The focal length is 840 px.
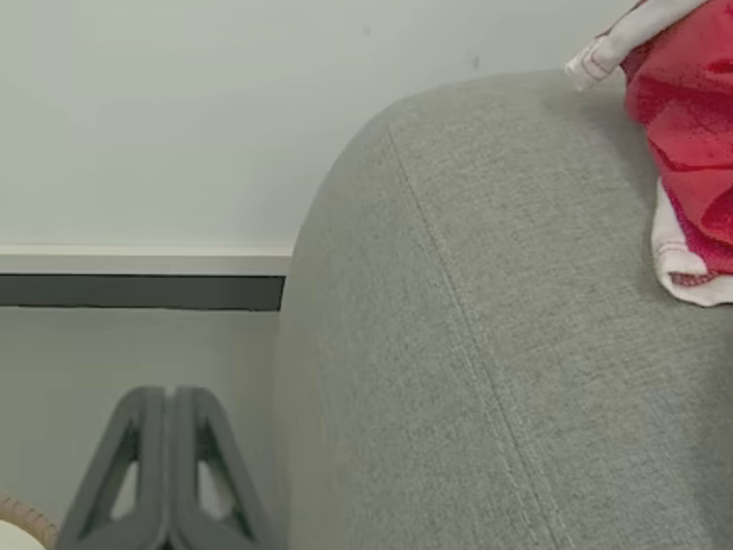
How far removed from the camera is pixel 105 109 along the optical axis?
2.242 feet

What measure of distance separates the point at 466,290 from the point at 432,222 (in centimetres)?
5.0

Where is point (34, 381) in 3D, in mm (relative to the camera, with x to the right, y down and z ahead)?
(-296, 93, 700)

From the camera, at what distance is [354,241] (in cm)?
40.3

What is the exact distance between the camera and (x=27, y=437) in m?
0.646

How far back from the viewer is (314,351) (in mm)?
413

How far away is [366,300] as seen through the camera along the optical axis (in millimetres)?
371

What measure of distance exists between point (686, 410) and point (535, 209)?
11.6 cm

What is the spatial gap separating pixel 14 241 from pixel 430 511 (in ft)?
1.938

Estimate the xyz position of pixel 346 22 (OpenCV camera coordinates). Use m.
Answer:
(-0.019, -0.196, 0.680)

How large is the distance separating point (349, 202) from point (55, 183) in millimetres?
390

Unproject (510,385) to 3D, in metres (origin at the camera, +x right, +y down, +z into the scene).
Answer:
(0.046, 0.036, 0.286)

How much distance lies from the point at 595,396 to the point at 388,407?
0.079 metres

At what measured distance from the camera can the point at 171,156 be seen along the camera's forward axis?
717mm

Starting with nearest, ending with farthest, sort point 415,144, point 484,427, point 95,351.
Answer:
point 484,427
point 415,144
point 95,351

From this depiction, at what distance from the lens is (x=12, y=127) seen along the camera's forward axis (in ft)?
2.219

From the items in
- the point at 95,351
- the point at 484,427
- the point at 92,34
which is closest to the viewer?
the point at 484,427

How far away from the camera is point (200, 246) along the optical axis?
775mm

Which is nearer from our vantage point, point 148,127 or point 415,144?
point 415,144

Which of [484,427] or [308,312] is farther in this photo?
[308,312]

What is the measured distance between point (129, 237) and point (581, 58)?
1.565 ft

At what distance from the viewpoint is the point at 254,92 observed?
0.699 metres
